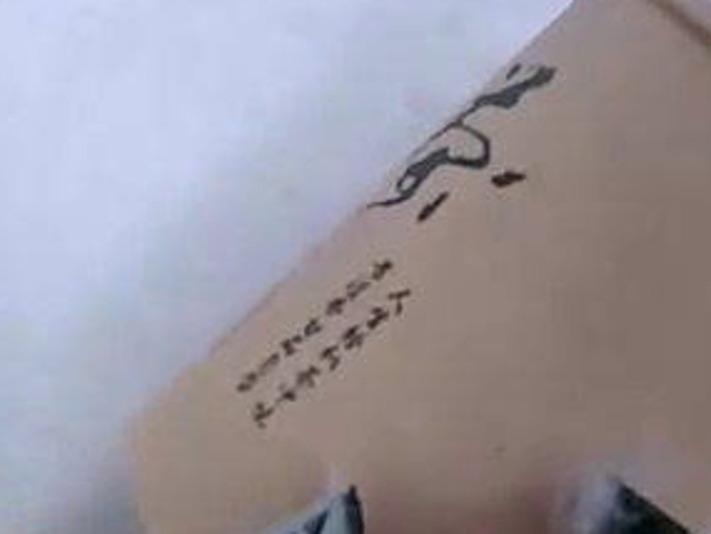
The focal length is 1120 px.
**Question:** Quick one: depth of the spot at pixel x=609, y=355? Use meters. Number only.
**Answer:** 0.12

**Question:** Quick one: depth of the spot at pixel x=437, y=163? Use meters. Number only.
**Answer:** 0.14

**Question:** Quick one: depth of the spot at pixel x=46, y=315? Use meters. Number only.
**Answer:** 0.20

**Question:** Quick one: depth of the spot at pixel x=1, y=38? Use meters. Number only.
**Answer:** 0.21

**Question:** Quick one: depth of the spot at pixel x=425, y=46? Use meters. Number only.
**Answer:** 0.21

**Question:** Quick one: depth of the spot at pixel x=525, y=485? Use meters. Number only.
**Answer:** 0.13

